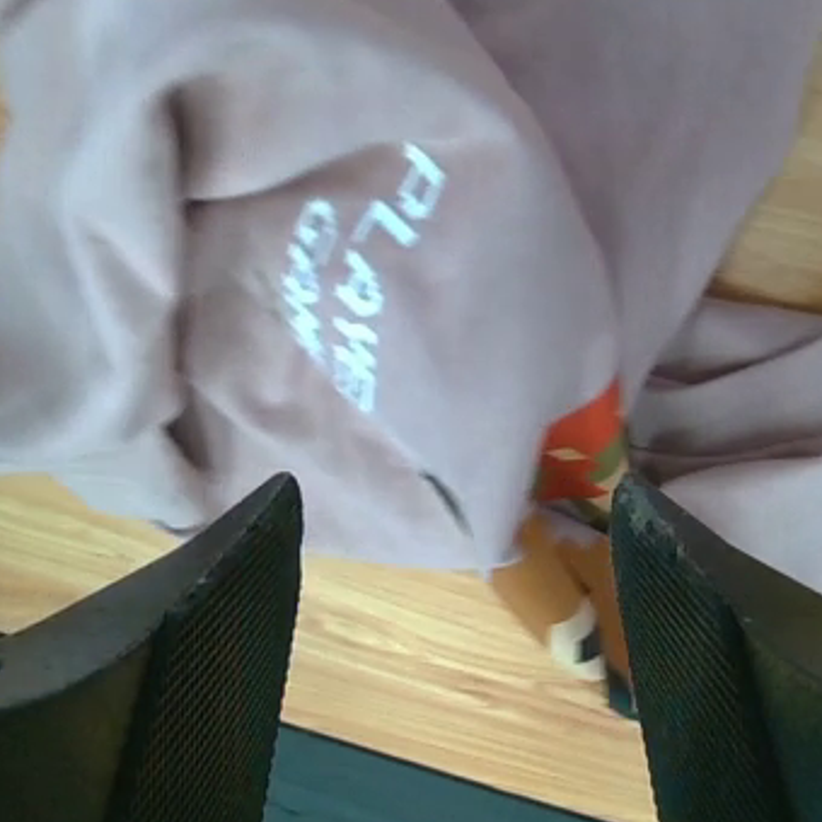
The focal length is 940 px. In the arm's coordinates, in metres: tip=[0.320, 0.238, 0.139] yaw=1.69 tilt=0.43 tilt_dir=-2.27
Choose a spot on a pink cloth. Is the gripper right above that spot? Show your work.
Pink cloth: pixel (402, 85)
Going straight down, the gripper lands at: (521, 364)
Error right in the picture ≈ -0.023 m
Error up in the picture ≈ 0.053 m
Picture right, in the arm's axes = (cos(yaw), sin(yaw)) = (cos(1.69), sin(1.69)) = (-0.119, 0.993)
Picture up, in the arm's axes = (-sin(yaw), cos(yaw)) = (-0.993, -0.119)
Move = error right · picture right + error up · picture up = -0.023 · (-0.119, 0.993) + 0.053 · (-0.993, -0.119) = (-0.050, -0.029) m
New position = tip + move = (0.320, 0.238) + (-0.050, -0.029) = (0.270, 0.209) m
Length of the move = √((-0.050)² + (-0.029)²) = 0.058 m
Lined up (within 0.02 m)? 0.058 ≥ 0.02, so no
